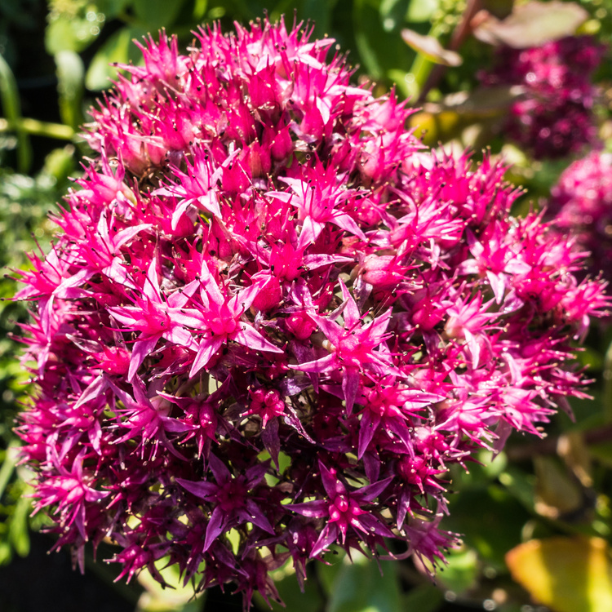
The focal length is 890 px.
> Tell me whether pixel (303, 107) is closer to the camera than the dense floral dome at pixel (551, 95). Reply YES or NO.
YES
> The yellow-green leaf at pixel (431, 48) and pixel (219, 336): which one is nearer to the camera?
pixel (219, 336)
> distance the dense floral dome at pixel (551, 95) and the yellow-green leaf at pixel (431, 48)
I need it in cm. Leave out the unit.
3.3
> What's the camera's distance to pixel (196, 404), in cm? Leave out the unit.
11.5
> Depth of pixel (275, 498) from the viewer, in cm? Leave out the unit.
12.0
